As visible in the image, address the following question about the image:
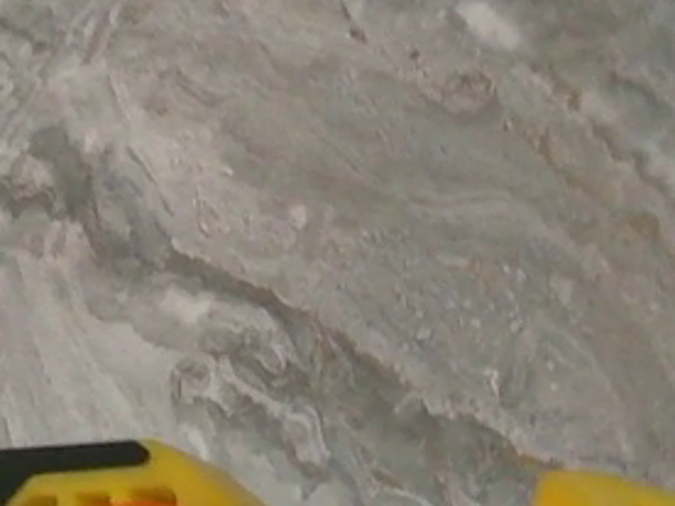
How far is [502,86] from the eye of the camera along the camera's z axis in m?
0.361

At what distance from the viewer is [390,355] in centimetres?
37.9

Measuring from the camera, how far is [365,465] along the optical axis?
38.1 centimetres

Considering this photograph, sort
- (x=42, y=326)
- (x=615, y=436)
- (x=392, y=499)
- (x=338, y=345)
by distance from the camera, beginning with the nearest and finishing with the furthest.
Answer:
(x=615, y=436) → (x=392, y=499) → (x=338, y=345) → (x=42, y=326)

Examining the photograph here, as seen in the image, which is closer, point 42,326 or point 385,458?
point 385,458

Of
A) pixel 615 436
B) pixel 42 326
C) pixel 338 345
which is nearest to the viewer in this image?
pixel 615 436

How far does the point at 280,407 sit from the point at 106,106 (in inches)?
8.53

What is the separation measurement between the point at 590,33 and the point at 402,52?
0.263 ft

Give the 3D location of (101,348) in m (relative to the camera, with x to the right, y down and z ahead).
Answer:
(-0.126, 0.051, 0.503)

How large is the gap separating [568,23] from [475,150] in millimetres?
55

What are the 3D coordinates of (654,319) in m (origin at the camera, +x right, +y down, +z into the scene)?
(0.096, 0.019, 0.316)

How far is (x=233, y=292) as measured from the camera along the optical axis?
1.452 feet

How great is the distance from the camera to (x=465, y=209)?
36.6cm

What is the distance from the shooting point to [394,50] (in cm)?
39.7

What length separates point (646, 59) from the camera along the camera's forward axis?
327mm

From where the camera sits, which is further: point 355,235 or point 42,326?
point 42,326

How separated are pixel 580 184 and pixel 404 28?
0.104m

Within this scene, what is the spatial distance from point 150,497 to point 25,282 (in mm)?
394

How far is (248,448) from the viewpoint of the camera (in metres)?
0.423

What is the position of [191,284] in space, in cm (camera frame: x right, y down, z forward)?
(-7.1, 1.5, 46.1)

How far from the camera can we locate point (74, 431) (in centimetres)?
51.0

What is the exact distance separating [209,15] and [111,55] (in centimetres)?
8.6

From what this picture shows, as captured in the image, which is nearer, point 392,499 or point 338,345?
point 392,499
